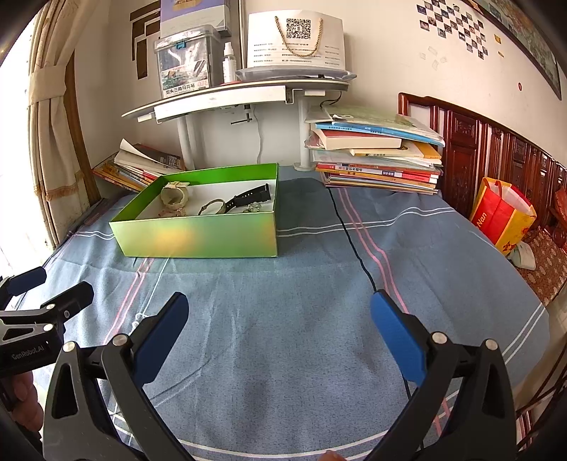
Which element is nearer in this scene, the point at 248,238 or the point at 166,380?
the point at 166,380

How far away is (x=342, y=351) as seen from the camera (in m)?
0.182

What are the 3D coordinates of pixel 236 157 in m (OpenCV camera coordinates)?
(-0.139, -0.230, 0.654)

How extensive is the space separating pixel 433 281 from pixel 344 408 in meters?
0.202

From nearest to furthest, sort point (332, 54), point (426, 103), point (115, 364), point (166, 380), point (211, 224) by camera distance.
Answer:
point (115, 364) < point (166, 380) < point (211, 224) < point (332, 54) < point (426, 103)

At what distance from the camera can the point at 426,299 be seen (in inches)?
8.49

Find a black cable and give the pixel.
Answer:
(350, 241)

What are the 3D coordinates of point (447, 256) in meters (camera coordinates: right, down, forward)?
(0.265, 0.041, 0.269)

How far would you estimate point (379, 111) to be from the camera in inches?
19.72

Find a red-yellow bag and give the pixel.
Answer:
[500, 213]

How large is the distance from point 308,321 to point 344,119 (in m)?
0.351

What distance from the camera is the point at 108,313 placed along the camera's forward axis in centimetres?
21.5

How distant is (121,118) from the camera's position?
1.723 ft

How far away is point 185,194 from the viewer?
43.2 centimetres

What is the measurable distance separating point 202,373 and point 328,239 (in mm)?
253

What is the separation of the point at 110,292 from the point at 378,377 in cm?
36.3

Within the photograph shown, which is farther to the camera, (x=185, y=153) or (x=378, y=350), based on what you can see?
(x=185, y=153)

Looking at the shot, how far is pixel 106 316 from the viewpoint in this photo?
21.0cm

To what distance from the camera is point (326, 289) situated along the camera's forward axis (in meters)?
0.250
